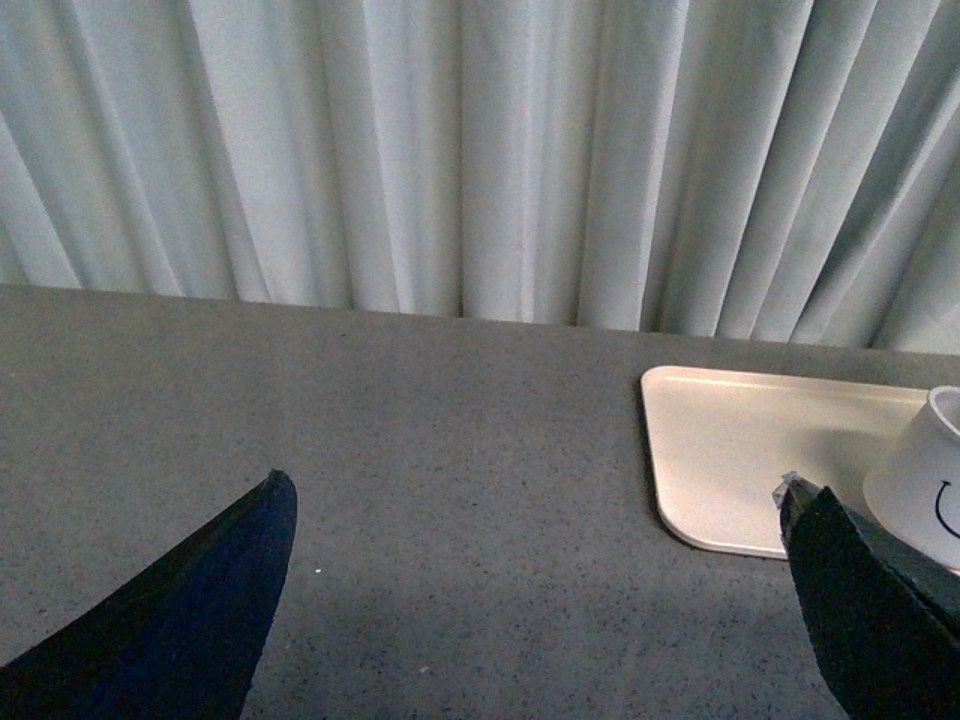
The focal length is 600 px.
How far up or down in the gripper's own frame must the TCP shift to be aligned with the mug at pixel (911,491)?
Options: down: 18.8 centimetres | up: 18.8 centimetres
down: 18.8 centimetres
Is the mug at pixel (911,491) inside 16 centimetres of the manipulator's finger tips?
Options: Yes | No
No
